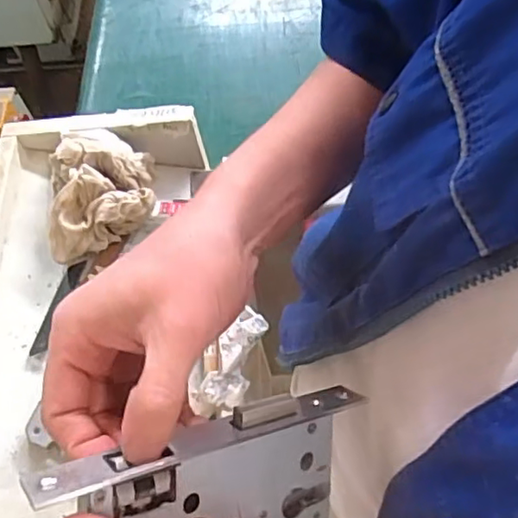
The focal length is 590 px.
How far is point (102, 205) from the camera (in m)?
0.544
